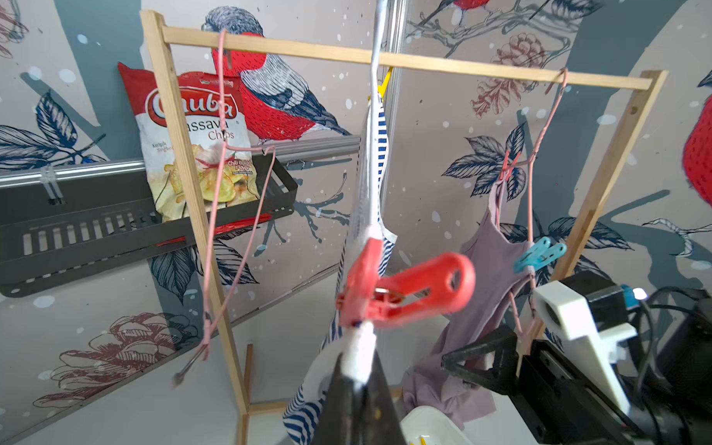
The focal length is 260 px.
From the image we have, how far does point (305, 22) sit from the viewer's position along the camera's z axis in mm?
562

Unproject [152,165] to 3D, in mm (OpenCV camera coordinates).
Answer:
(-326, -85, 410)

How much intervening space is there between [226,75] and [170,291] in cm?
46.3

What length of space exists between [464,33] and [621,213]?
1.569 feet

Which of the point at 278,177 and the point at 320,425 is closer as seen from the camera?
the point at 320,425

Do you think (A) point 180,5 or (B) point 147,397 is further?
(B) point 147,397

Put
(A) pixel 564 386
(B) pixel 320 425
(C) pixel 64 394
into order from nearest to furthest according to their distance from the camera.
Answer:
(B) pixel 320 425
(A) pixel 564 386
(C) pixel 64 394

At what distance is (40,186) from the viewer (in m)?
0.35

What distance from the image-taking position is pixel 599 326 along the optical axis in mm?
193

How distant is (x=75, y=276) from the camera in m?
0.33

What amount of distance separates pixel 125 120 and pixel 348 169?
1.808 ft

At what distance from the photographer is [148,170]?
41.0 centimetres

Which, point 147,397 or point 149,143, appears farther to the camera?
point 147,397

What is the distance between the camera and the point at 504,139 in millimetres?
607

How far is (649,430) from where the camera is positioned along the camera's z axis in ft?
0.63

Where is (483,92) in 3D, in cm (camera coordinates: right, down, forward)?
(29.7, -28.4, 60.9)

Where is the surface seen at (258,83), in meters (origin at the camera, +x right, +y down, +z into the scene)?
(-0.209, -0.280, 0.551)

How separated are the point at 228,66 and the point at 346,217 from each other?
55.9cm

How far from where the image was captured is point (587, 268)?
1.857ft

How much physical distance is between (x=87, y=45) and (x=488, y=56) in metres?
0.73

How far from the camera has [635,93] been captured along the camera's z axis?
357 millimetres

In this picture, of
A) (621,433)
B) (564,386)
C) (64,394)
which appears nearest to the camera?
(621,433)

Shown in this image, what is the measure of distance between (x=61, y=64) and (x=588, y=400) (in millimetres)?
705
